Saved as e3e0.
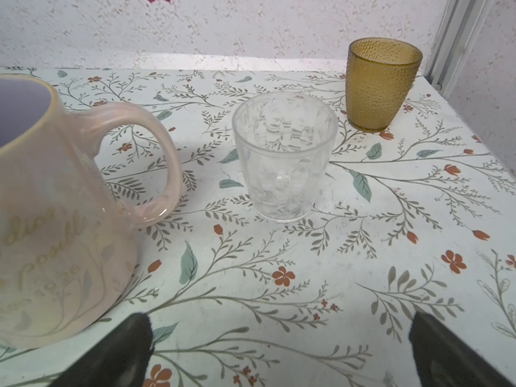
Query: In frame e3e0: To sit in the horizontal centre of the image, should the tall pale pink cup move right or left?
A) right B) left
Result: A) right
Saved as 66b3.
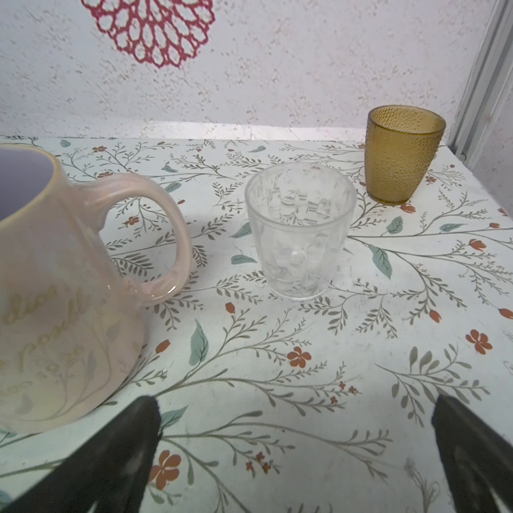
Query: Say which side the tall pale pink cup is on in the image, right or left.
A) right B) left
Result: B) left
